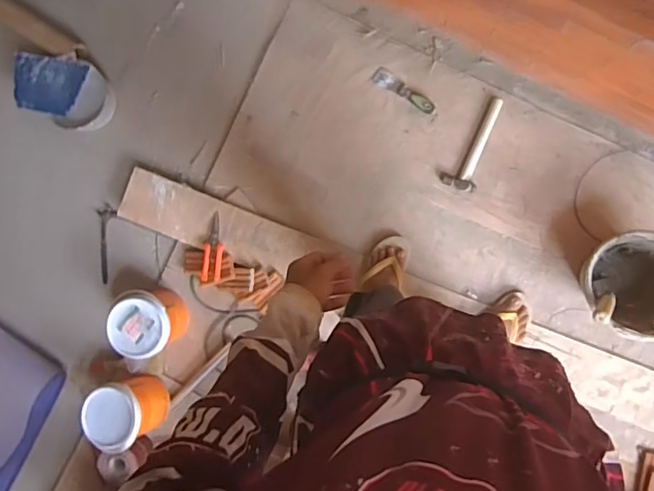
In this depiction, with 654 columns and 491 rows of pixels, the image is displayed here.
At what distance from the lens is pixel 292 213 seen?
142.0 cm

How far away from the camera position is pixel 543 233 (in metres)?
1.331

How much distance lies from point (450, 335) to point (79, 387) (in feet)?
4.222

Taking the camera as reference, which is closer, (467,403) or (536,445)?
(536,445)

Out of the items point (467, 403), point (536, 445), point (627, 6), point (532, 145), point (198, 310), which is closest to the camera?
point (536, 445)

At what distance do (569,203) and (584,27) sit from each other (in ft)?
1.592

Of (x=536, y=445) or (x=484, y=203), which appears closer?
(x=536, y=445)

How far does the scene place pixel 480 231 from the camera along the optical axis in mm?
1354

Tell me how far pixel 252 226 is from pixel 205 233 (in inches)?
5.06

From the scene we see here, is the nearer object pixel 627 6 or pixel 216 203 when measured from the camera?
pixel 627 6

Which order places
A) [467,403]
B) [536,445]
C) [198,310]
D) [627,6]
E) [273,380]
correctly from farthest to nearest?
[198,310], [627,6], [273,380], [467,403], [536,445]

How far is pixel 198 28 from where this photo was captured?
141.9cm

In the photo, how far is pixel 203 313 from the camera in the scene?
1.491m

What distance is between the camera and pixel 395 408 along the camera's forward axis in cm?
36.3

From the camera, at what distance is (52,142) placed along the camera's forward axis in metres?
1.479

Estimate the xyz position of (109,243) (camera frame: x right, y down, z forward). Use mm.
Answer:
(-620, -7, 1489)

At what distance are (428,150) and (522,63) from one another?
1.008 ft

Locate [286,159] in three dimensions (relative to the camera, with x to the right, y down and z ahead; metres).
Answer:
(-0.113, -0.237, 1.425)

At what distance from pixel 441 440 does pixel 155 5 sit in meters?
1.466

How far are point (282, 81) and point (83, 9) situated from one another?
623 mm

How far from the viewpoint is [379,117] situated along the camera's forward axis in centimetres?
138.0

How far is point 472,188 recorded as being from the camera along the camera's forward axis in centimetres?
135.1

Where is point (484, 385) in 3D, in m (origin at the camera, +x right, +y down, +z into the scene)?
(0.140, 0.124, 0.455)
